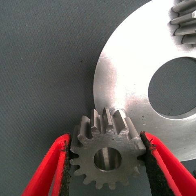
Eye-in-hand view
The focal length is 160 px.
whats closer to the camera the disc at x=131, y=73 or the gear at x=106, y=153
The gear
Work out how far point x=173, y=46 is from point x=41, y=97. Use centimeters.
Roughly 11 cm
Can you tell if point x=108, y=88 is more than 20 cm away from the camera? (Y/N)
N
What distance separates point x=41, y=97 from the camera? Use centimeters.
Roughly 14 cm
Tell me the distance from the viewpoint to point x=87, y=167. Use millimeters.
Roughly 85 mm
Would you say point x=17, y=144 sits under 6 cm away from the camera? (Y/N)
N
